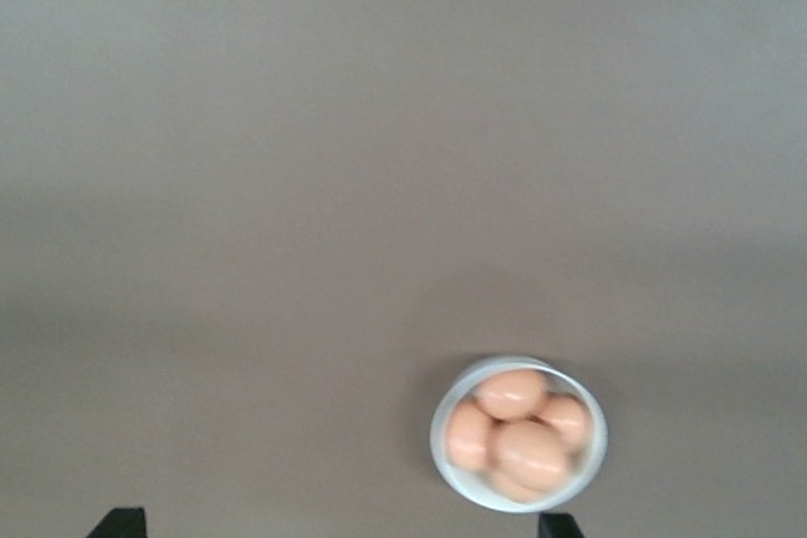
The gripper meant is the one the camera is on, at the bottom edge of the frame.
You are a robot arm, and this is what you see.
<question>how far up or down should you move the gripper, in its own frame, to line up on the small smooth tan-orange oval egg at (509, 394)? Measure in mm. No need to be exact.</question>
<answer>52 mm down</answer>
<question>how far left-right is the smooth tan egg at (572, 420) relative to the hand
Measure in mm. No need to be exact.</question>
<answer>143 mm to the right</answer>
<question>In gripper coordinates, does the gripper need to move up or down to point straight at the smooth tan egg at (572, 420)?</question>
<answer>Down</answer>
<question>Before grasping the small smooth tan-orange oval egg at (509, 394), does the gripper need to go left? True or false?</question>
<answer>False</answer>
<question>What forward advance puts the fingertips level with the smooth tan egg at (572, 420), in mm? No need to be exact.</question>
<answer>305 mm</answer>
